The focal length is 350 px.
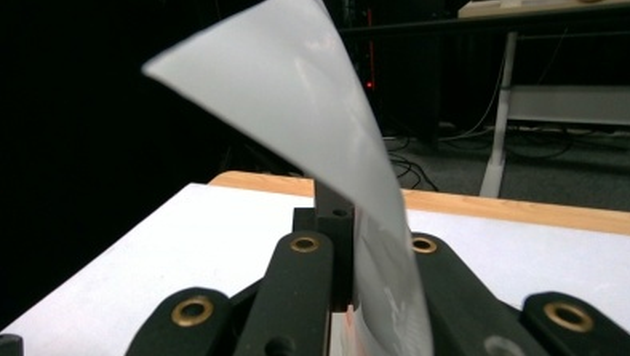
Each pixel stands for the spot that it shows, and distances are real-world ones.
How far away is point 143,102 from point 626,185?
186.4 cm

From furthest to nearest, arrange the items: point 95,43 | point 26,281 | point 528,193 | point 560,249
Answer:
point 528,193
point 95,43
point 26,281
point 560,249

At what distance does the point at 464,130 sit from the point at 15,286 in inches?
77.57

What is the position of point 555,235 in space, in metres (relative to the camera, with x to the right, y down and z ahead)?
(0.240, 0.057, 0.345)

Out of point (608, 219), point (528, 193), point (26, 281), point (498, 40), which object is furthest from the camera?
point (498, 40)

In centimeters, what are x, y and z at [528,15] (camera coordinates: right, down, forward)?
(53.2, -40.7, 86.2)

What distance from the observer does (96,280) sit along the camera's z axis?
0.403 meters

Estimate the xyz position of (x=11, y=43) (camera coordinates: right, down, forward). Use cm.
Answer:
(-73.1, -32.5, 82.8)

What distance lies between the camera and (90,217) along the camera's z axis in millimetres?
1004

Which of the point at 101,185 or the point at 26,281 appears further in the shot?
the point at 101,185

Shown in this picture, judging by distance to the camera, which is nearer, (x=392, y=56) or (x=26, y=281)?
(x=26, y=281)

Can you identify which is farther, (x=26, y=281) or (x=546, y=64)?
(x=546, y=64)

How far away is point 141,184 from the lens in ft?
3.781

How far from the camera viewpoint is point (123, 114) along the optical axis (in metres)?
1.089

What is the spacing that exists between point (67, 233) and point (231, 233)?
783 mm

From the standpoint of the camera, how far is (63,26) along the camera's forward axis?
36.53 inches

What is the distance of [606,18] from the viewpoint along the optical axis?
2.666ft

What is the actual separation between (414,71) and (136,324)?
5.157 ft

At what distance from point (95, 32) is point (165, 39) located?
0.837 feet

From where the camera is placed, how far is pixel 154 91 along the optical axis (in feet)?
3.882

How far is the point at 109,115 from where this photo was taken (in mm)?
1045

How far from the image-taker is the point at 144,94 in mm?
1152
